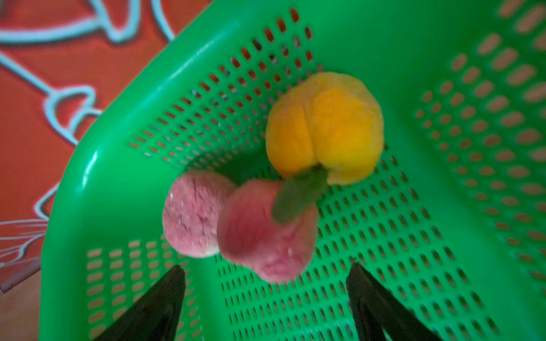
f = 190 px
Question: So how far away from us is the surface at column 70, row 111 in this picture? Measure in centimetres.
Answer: 15.2 centimetres, roughly.

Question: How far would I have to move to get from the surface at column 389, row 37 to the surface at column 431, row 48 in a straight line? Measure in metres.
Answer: Close to 0.020 metres.

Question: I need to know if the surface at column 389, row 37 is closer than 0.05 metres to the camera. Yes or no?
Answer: no

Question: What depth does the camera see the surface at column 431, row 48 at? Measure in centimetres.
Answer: Maybe 9.2 centimetres.

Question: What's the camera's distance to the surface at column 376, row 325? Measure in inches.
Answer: It's roughly 3.1 inches from the lens.

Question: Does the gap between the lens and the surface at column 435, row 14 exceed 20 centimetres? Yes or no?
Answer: no

